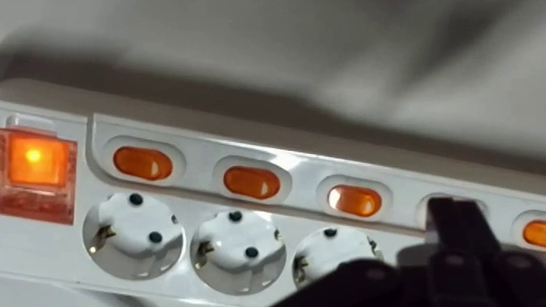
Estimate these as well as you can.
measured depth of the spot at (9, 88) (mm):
238
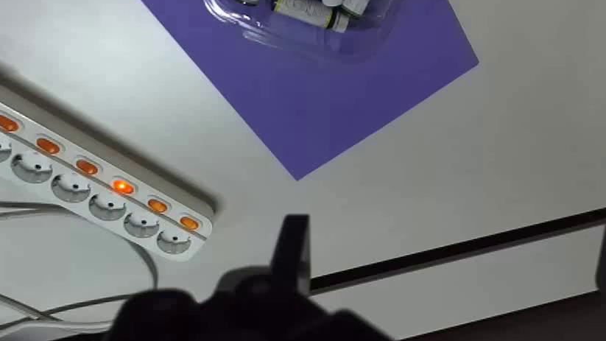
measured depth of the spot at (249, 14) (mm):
554
